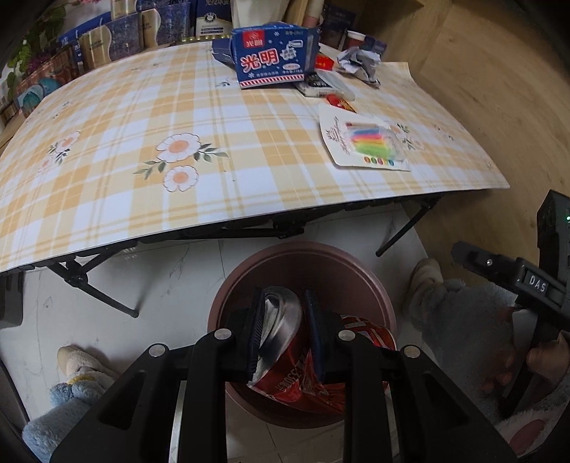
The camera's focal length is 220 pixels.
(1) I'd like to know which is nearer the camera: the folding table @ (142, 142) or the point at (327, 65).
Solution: Of the folding table @ (142, 142) and the point at (327, 65), the camera is closer to the folding table @ (142, 142).
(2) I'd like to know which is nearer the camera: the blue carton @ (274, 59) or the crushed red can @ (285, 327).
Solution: Of the blue carton @ (274, 59) and the crushed red can @ (285, 327), the camera is closer to the crushed red can.
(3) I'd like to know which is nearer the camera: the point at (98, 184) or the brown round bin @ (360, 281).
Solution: Of the point at (98, 184) and the brown round bin @ (360, 281), the camera is closer to the point at (98, 184).
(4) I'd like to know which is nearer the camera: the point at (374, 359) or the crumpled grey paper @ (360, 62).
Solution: Of the point at (374, 359) and the crumpled grey paper @ (360, 62), the camera is closer to the point at (374, 359).
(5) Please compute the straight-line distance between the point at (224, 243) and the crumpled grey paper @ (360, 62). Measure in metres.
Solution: The segment joining the point at (224, 243) and the crumpled grey paper @ (360, 62) has a length of 0.600 m.
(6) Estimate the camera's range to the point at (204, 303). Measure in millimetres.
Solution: The range from the camera to the point at (204, 303) is 562 mm.
